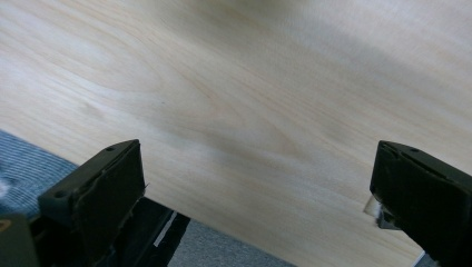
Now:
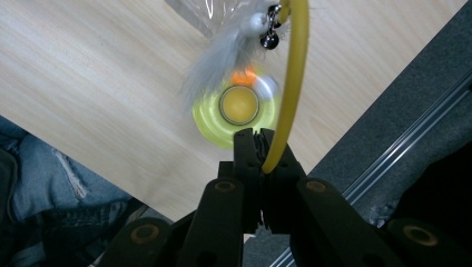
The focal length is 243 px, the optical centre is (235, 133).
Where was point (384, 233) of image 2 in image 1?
on the gripper
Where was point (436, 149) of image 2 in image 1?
out of view
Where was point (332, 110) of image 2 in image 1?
out of view
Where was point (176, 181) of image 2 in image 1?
[187, 105]
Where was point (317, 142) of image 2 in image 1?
out of view
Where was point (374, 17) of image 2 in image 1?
out of view
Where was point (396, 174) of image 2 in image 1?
out of view
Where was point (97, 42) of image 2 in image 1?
out of view
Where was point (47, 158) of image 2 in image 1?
out of view
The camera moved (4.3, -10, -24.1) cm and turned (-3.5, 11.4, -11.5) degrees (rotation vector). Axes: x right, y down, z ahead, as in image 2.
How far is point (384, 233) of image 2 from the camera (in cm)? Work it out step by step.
Match in image 1: it moves with the camera, so can't triangulate
Estimated depth ~ 5.8 cm
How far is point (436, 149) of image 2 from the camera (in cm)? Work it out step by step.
Match in image 1: out of view, so can't triangulate
Estimated depth ~ 107.5 cm
